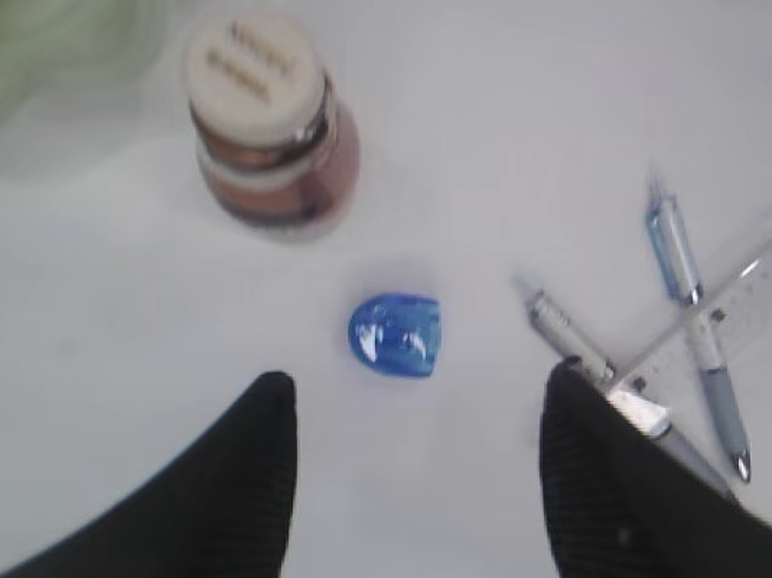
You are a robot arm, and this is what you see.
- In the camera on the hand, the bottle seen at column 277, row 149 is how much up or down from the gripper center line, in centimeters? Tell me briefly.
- Roughly 2.8 cm up.
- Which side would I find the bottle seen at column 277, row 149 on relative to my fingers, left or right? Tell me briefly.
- left
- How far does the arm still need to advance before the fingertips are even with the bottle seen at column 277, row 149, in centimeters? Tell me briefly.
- 7.7 cm forward.
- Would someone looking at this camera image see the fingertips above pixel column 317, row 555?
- Yes.
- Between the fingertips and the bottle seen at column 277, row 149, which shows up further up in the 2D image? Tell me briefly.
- In the 2D image, the bottle seen at column 277, row 149 appears further up.
